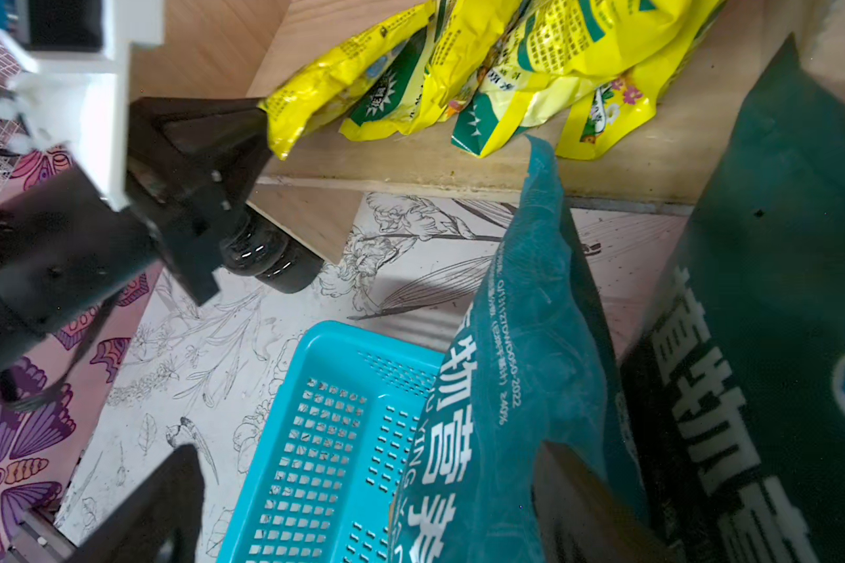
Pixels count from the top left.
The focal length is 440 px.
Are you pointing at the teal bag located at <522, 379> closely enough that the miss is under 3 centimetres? nope
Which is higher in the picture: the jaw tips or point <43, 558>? In the picture, the jaw tips appear higher than point <43, 558>.
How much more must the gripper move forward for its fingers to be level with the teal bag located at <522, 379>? Something like 6.4 centimetres.
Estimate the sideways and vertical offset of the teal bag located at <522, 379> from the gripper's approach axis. Shift 5.7 centimetres to the right and 3.9 centimetres down.
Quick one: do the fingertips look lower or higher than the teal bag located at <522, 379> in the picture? In the picture, the fingertips appear lower than the teal bag located at <522, 379>.
